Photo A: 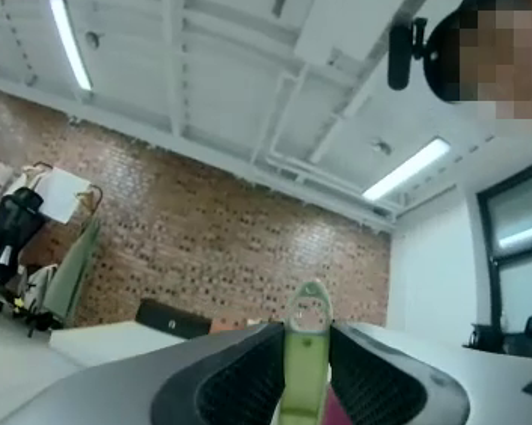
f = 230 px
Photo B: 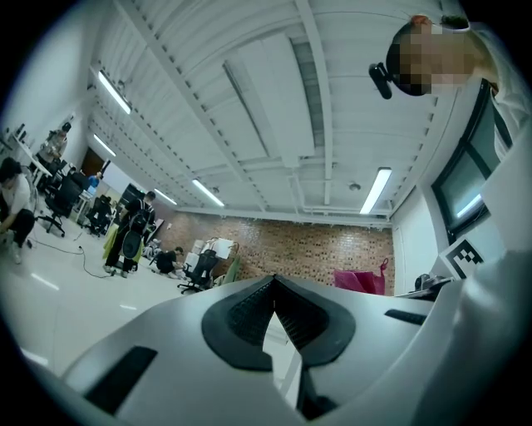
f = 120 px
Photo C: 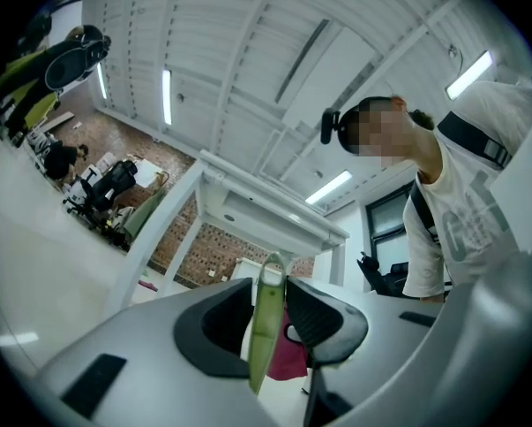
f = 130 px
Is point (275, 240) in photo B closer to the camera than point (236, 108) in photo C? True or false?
false
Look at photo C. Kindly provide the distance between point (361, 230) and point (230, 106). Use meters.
~3.6 metres
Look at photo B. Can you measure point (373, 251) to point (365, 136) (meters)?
~2.4 metres
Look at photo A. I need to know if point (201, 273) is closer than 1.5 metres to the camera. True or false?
false
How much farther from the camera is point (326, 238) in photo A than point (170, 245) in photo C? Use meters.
0.9 metres
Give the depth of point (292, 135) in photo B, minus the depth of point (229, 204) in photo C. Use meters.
0.9 metres
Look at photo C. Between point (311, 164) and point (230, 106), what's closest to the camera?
point (230, 106)
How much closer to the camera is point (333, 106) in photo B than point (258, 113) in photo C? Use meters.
0.9 metres
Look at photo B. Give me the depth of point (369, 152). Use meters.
~1.6 metres
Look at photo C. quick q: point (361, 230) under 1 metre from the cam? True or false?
false
